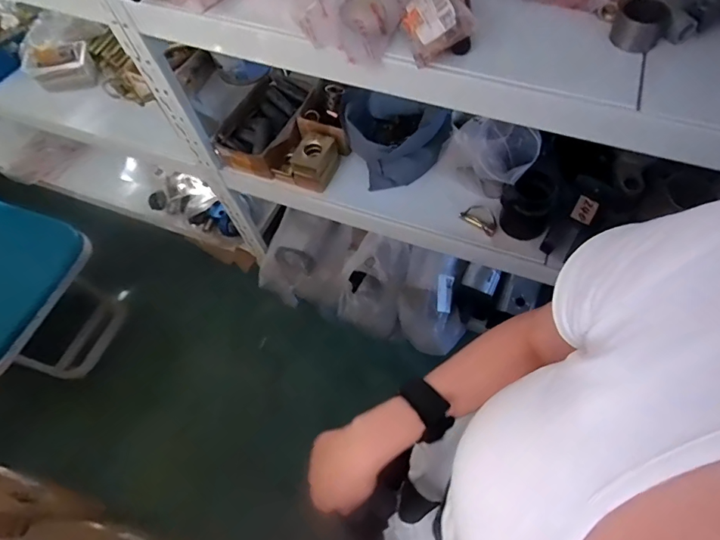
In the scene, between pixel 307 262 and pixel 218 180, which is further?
pixel 307 262

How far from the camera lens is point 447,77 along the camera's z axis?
50.4 cm

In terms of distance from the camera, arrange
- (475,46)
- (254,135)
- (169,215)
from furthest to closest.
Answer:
(169,215), (254,135), (475,46)

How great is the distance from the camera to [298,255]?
113.8 cm

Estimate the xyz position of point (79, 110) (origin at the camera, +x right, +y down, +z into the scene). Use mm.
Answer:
(-648, -373, 1094)

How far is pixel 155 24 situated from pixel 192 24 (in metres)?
0.060

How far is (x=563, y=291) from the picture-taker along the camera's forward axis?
25.7 cm

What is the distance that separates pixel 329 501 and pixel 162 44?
0.675 metres

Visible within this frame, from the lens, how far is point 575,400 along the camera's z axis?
204mm

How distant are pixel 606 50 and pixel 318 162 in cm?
51.6

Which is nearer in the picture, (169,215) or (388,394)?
(169,215)

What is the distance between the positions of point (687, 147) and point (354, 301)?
30.23 inches

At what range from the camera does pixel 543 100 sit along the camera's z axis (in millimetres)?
487

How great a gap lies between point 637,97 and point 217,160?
0.750 meters

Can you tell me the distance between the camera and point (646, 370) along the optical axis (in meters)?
0.171

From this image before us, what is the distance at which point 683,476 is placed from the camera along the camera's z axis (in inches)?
5.99

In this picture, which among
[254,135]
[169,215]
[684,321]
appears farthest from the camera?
[169,215]

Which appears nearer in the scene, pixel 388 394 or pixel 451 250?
pixel 451 250

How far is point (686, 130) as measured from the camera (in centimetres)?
42.9

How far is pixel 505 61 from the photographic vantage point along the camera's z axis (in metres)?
0.551

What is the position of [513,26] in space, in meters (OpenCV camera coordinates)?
(0.194, -0.308, 0.534)

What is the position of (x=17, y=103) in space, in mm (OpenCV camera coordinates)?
(-780, -382, 1095)

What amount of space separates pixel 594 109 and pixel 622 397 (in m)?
0.405
